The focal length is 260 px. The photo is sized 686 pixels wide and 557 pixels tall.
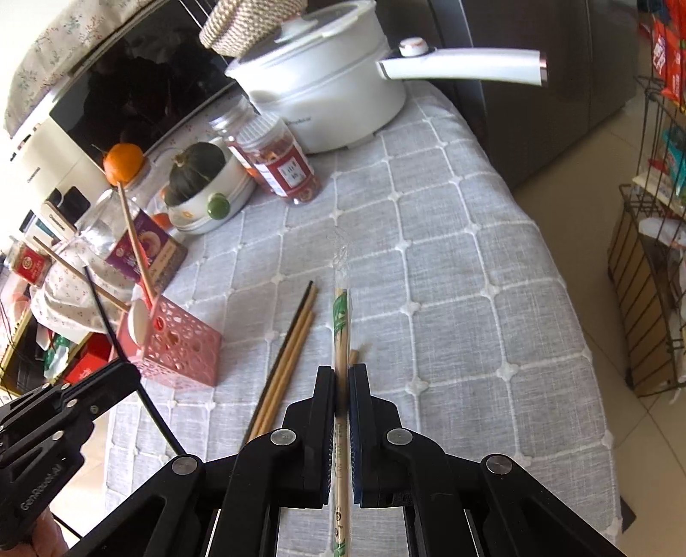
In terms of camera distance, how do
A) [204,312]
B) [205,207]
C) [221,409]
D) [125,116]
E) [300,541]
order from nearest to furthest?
1. [300,541]
2. [221,409]
3. [204,312]
4. [205,207]
5. [125,116]

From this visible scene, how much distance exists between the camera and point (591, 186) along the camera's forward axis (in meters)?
0.562

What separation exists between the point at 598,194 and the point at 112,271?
120.2 centimetres

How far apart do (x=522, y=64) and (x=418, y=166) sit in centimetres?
18.4

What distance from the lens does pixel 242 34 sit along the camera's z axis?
30.2 cm

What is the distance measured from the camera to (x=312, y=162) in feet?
1.452

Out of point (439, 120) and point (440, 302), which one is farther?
point (439, 120)

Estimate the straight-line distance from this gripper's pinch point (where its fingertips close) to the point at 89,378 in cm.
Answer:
14.6

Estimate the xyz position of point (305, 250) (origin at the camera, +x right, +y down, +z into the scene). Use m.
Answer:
(-0.045, -0.043, 0.362)

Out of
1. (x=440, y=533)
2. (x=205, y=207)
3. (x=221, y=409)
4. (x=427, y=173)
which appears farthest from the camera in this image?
(x=205, y=207)

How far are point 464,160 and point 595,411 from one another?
0.299 meters

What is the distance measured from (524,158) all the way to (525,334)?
514 mm

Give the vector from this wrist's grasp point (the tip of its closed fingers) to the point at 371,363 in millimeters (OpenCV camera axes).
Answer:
(22, 28, 132)

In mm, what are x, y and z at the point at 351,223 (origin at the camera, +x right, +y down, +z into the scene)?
(8, -73, 354)

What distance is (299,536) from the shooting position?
0.199 m

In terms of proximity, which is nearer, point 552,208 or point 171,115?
point 171,115

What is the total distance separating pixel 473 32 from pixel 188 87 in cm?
52.6

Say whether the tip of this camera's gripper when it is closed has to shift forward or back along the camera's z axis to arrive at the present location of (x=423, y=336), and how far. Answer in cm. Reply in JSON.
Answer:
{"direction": "forward", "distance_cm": 12.6}

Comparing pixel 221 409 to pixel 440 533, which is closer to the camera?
pixel 440 533

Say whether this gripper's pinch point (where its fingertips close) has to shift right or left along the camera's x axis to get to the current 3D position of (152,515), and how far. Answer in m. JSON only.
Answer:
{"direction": "left", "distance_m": 0.044}

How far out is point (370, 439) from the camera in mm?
76

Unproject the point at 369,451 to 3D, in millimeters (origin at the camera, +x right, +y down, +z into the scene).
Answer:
(6, 41, 72)

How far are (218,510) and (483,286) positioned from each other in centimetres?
25.3

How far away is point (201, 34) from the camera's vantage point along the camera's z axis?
1.032ft

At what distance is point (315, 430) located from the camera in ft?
0.257

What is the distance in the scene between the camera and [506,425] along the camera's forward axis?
19.0cm

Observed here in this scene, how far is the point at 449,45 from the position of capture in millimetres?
376
